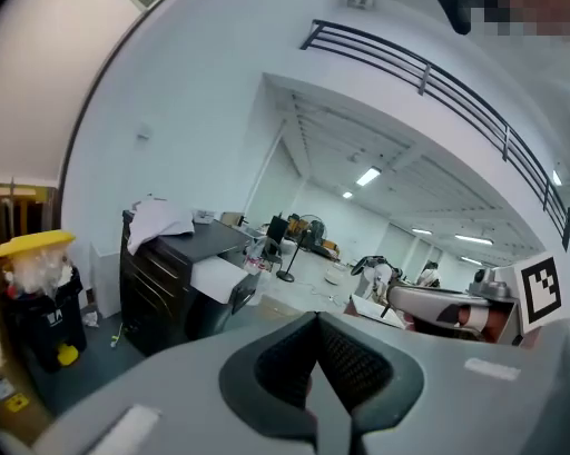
does the spot at pixel (242, 152) sit closer to the lens than the spot at pixel (294, 82) does
(Y/N)
N

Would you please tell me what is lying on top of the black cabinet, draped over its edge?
A white cloth

Along the viewing direction, how far away is the black cabinet at pixel (168, 275)?
2.0 ft

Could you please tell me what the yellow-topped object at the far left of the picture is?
It is a black trash bin with a yellow lid.

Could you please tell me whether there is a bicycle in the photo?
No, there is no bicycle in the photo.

